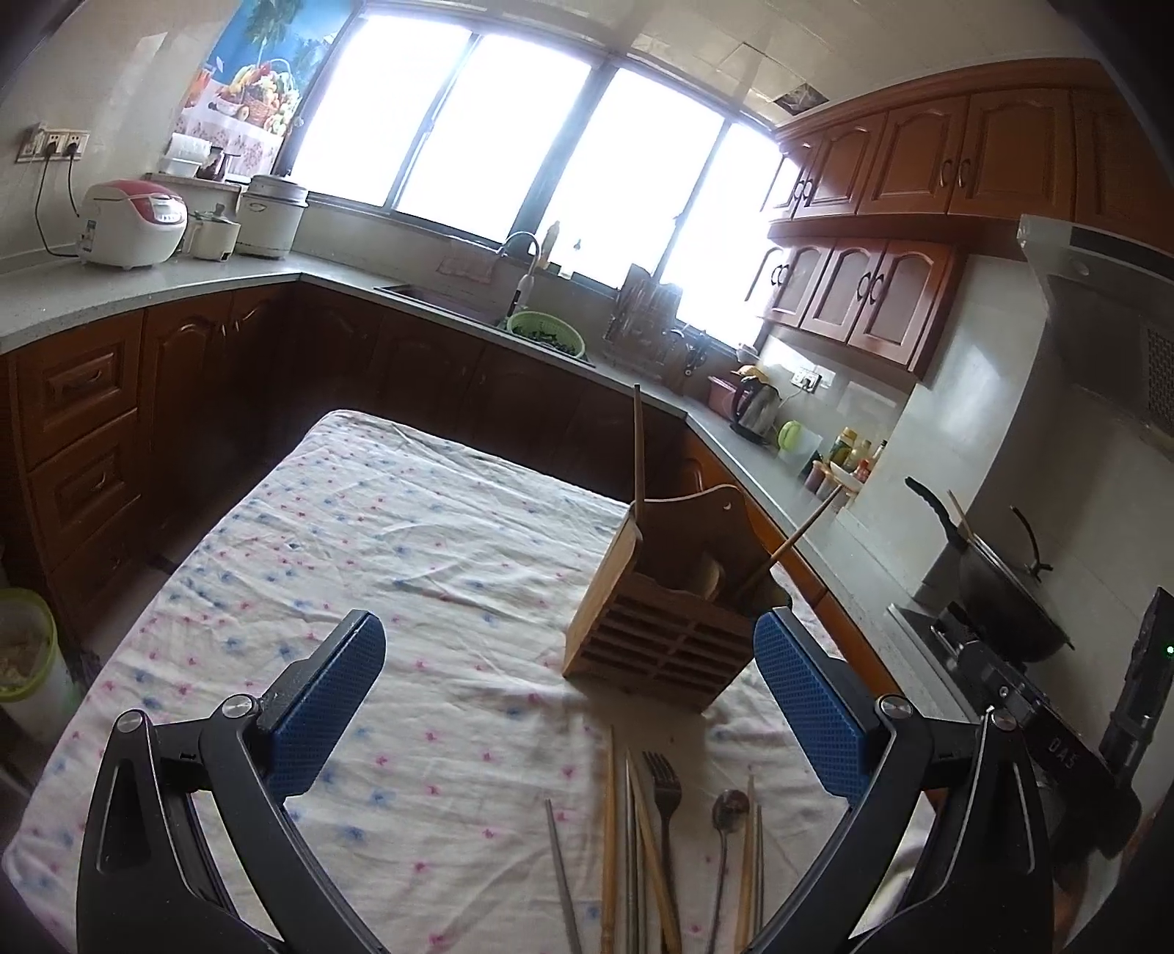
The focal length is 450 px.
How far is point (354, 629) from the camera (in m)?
0.093
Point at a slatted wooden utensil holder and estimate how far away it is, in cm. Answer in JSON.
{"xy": [662, 624], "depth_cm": 32.6}
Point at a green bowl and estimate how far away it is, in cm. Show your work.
Location: (548, 329)
Edge pixels: (511, 316), (585, 345)
Size in pixels = sqrt((585 - 511)^2 + (345 - 316)^2) = 79 px
Physical size: about 30.5 cm
Depth = focal length * physical size / size in pixels = 450 * 30.5 / 79 = 173.7 cm
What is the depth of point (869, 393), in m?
1.345
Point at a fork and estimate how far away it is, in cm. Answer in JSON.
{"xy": [666, 787], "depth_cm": 27.7}
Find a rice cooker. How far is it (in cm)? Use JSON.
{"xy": [271, 210], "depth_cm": 111.2}
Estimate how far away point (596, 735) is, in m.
0.304
